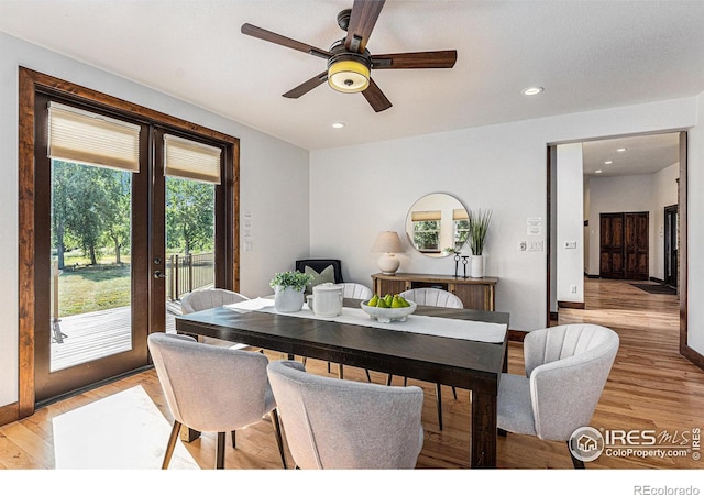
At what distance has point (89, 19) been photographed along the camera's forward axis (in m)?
2.06

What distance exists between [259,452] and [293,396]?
1.13 meters

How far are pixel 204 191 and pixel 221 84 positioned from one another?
3.70ft

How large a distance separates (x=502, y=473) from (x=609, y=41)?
103 inches

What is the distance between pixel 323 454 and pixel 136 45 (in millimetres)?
2696

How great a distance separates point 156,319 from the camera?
10.2 ft

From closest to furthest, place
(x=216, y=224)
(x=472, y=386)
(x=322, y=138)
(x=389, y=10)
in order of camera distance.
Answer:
1. (x=472, y=386)
2. (x=389, y=10)
3. (x=216, y=224)
4. (x=322, y=138)

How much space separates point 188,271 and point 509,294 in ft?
11.2

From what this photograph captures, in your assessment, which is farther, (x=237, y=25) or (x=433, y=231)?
(x=433, y=231)

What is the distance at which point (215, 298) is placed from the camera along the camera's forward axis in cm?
257

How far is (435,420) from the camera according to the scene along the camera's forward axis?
2229 mm

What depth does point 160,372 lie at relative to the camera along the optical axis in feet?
4.83

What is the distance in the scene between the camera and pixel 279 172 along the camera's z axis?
177 inches

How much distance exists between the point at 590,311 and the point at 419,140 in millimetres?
3952

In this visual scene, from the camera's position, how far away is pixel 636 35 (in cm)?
220

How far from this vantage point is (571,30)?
2137 mm

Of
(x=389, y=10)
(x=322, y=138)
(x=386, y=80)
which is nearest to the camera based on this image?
(x=389, y=10)

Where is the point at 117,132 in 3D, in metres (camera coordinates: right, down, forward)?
(-1.87, -0.91, 2.79)

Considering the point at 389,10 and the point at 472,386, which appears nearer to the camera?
the point at 472,386

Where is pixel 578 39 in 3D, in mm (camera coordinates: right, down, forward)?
(1435, -1324, 2229)

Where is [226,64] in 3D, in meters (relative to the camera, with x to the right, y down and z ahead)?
(-0.92, -1.34, 2.56)

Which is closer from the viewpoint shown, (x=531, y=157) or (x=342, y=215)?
(x=531, y=157)

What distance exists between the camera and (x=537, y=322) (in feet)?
12.5
